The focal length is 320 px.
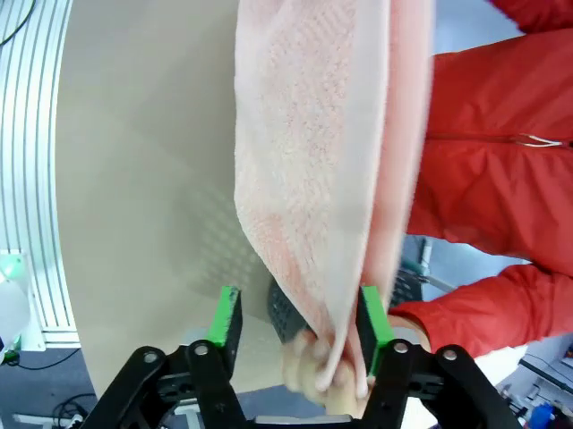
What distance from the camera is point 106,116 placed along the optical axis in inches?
17.02

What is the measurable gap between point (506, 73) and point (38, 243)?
0.912 metres

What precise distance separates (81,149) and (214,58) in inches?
10.18

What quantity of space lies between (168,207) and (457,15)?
7.470 ft

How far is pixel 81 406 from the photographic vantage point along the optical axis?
135.5 centimetres

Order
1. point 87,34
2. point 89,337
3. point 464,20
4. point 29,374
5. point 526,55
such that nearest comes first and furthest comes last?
point 526,55
point 87,34
point 89,337
point 29,374
point 464,20

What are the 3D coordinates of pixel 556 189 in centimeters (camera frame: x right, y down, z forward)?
(36.2, -4.3, 32.6)

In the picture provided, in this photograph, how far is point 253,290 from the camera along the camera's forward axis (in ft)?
1.947

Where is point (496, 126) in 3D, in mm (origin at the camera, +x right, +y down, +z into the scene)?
(309, -140, 395)

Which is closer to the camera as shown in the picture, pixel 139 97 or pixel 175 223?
pixel 139 97

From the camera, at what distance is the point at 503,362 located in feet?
3.972

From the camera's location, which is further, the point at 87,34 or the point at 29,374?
the point at 29,374

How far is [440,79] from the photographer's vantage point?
1.612 ft

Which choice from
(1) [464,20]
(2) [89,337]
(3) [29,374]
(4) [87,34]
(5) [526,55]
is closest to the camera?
(5) [526,55]

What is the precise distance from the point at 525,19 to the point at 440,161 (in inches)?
11.53

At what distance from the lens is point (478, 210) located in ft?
1.469

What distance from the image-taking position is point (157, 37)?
1.413 ft

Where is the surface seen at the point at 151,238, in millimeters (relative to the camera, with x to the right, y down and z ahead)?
(-223, 28, 502)

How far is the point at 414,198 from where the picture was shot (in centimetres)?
59.2

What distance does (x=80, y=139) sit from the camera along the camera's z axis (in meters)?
0.424

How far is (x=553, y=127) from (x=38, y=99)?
88.7 centimetres

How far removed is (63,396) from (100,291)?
1.522 m
